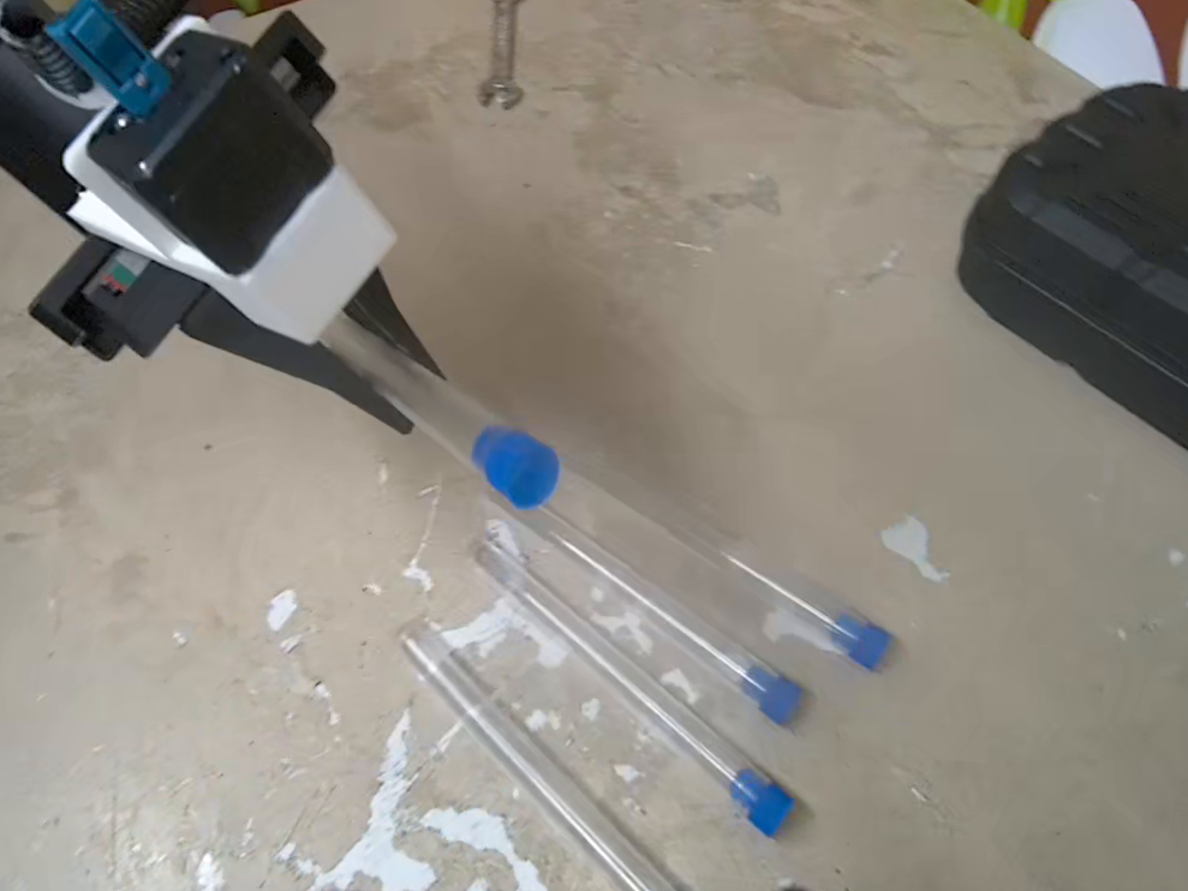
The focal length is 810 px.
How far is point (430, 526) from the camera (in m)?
0.367
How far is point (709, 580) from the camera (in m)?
0.348
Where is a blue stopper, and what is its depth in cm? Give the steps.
Location: (513, 459)
Edges: (479, 432), (553, 494)
Span in pixels = √((553 - 479)² + (494 - 432)²) = 97 px
True span ≈ 2.4 cm
Distance = focal length × true span / span in pixels = 810 × 2.4 / 97 = 20.0 cm
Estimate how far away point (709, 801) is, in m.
0.301
